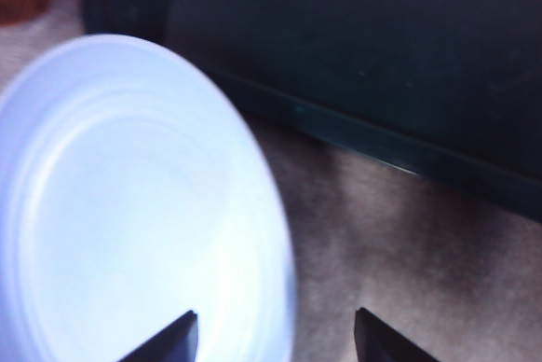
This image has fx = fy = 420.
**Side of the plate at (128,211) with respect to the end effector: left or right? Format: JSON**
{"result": "left"}

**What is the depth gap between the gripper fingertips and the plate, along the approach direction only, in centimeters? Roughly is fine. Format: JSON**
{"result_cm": 8}

